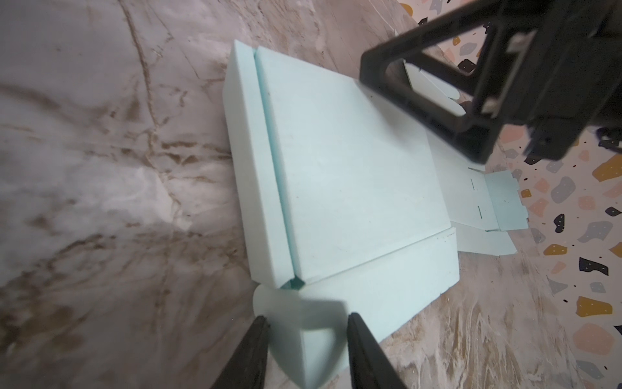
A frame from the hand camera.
Question: i need the depth for the surface at [559, 187]
Give it in cm. Number only.
Answer: 54.8

Question: The surface at [327, 57] is how far from the camera (cm)? Number only.
Answer: 21.8

Question: Measure how far the surface at [245, 78] and the surface at [149, 144] are from each other. Give it in cm. Number only.
Answer: 5.7

Question: Please compute the straight-line distance between the surface at [247, 73] and the surface at [467, 195]. Give it in cm. Number only.
Answer: 36.0

Question: Please tell me the depth of the surface at [467, 195] as seen from the camera. Give it in cm. Number only.
Answer: 33.2

Question: Say whether the surface at [247, 73] is located less than 6.5 cm from the camera that shot this.
Answer: No.

Question: Work out how far the surface at [212, 352] is from the camera's viewpoint. Give it in cm. Number only.
Answer: 10.1

Question: Tell me the distance between the surface at [212, 352] and the surface at [327, 57]. Give it in cm. Number only.
Answer: 24.1

